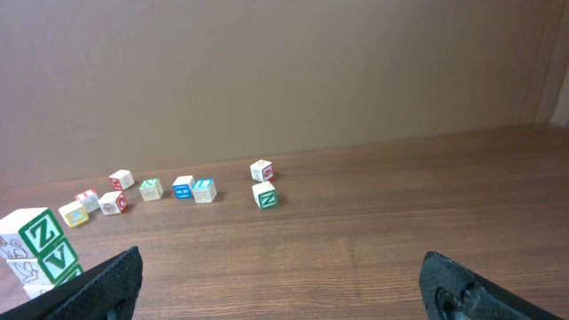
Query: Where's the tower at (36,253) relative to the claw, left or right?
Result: Left.
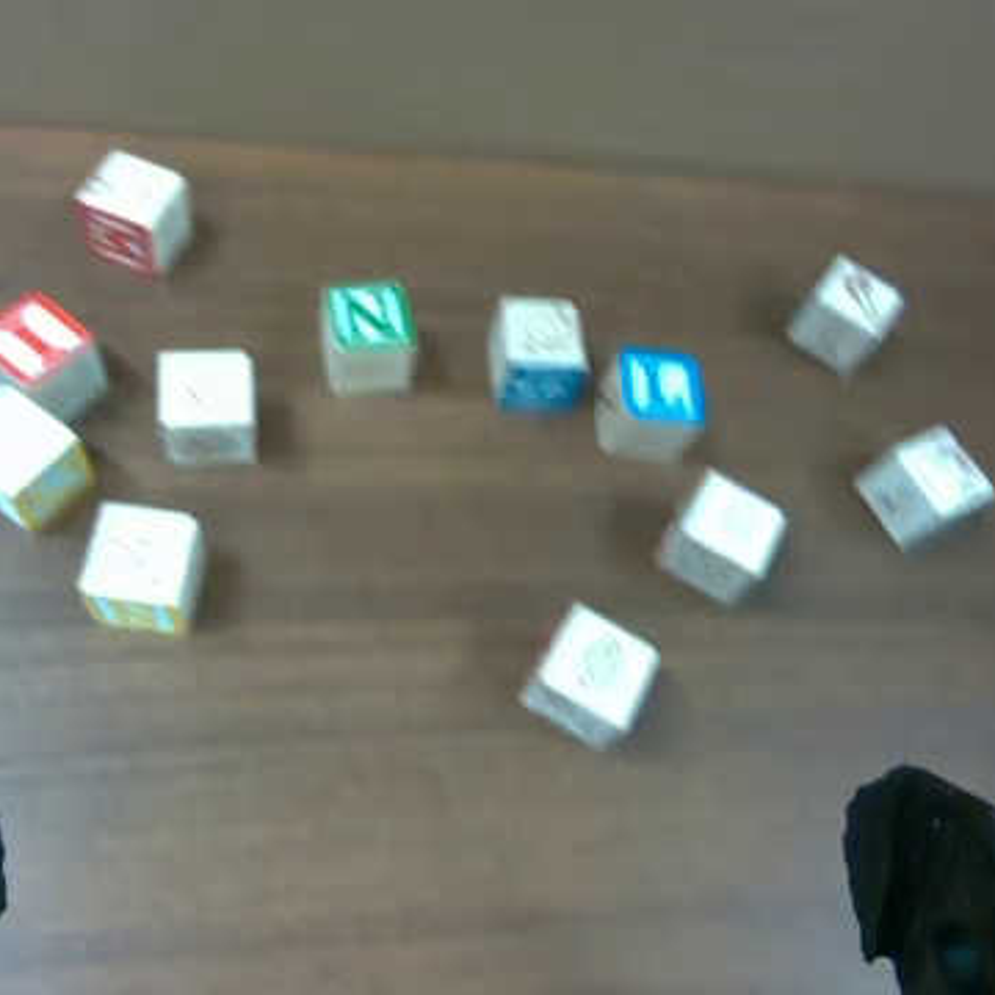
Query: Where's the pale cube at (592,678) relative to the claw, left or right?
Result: Right.
